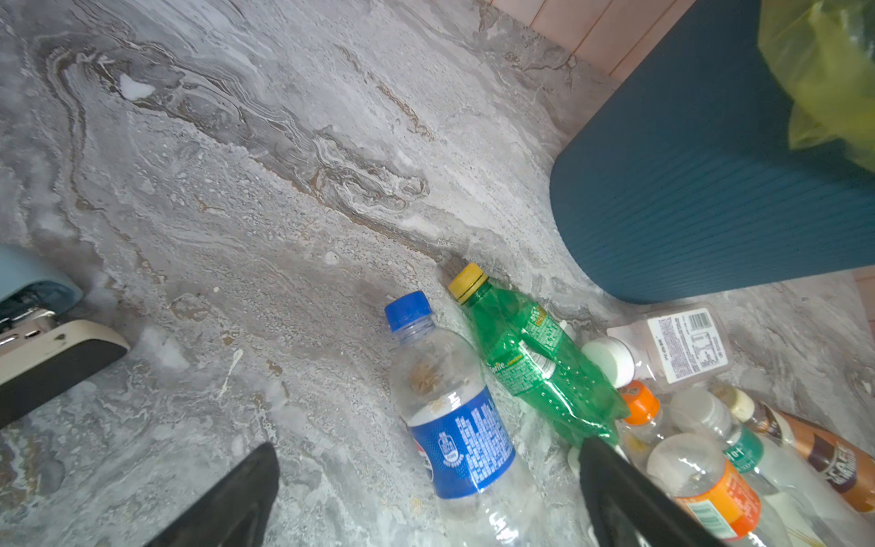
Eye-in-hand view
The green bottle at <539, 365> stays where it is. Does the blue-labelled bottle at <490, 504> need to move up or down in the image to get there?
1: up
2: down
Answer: 1: up
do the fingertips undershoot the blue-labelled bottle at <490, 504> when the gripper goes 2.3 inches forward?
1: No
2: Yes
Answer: 1: No
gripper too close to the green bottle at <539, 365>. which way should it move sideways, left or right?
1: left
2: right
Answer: 1: left
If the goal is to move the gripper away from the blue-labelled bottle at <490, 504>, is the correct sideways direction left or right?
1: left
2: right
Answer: 1: left
